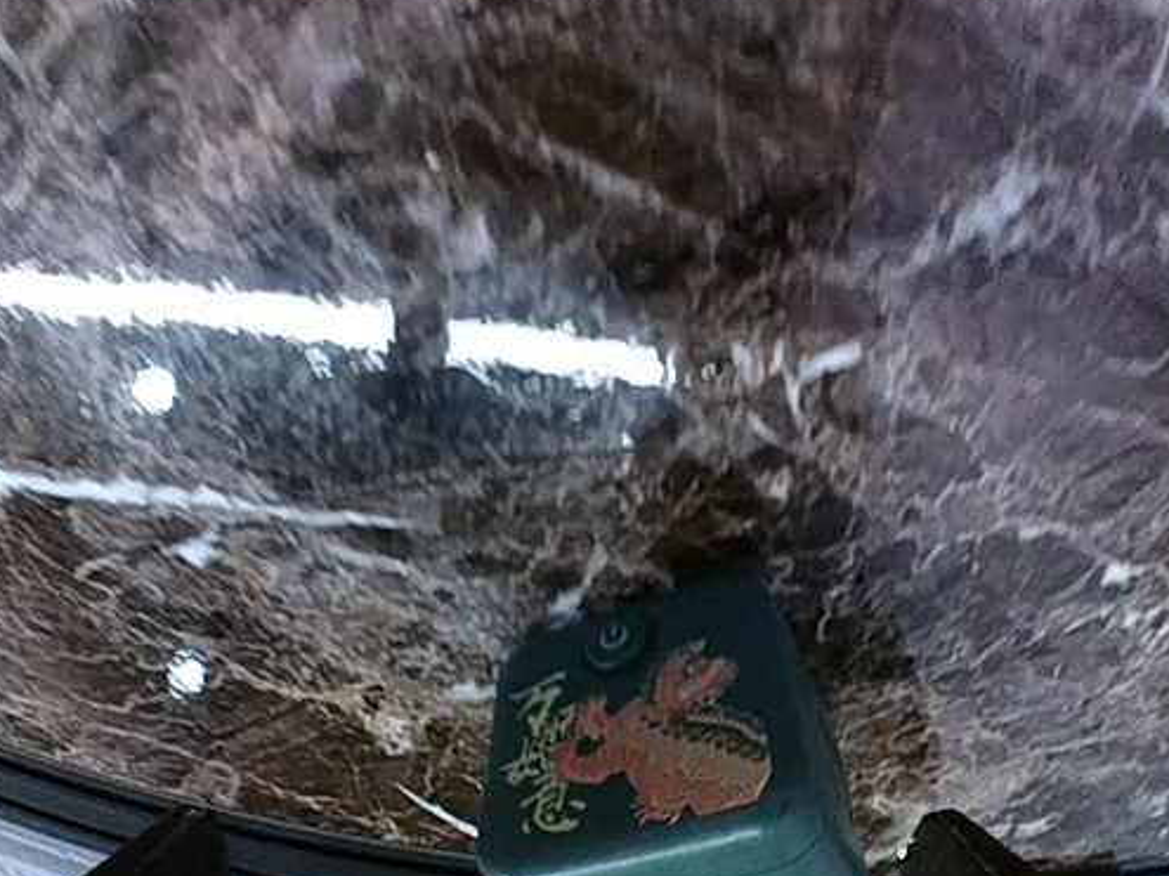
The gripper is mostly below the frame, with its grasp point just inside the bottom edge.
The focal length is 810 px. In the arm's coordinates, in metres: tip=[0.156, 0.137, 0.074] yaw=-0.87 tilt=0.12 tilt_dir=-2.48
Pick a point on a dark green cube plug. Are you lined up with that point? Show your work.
Dark green cube plug: pixel (676, 778)
Where the gripper would land: (570, 542)
Gap right in the picture ≈ 0.016 m
Gap up in the picture ≈ -0.009 m
Picture right, in the arm's axes = (cos(yaw), sin(yaw)) = (cos(-0.87), sin(-0.87)) = (0.645, -0.764)
Picture up, in the arm's axes = (-sin(yaw), cos(yaw)) = (0.764, 0.645)
Move = gap right × picture right + gap up × picture up = 0.016 × (0.645, -0.764) + (-0.009) × (0.764, 0.645) = (0.003, -0.018) m
New position = tip + move = (0.156, 0.137) + (0.003, -0.018) = (0.159, 0.119) m
Length of the move = √(0.003² + (-0.018)²) = 0.018 m
Lined up (within 0.02 m)? 0.018 < 0.02, so yes
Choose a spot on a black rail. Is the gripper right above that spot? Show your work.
Black rail: pixel (305, 872)
Where the gripper would land: (570, 542)
Gap right in the picture ≈ -0.085 m
Gap up in the picture ≈ -0.139 m
Picture right, in the arm's axes = (cos(yaw), sin(yaw)) = (cos(-0.87), sin(-0.87)) = (0.645, -0.764)
Picture up, in the arm's axes = (-sin(yaw), cos(yaw)) = (0.764, 0.645)
Move = gap right × picture right + gap up × picture up = -0.085 × (0.645, -0.764) + (-0.139) × (0.764, 0.645) = (-0.161, -0.025) m
New position = tip + move = (0.156, 0.137) + (-0.161, -0.025) = (-0.005, 0.112) m
Length of the move = √((-0.161)² + (-0.025)²) = 0.163 m
Lined up (within 0.02 m)? 0.163 ≥ 0.02, so no
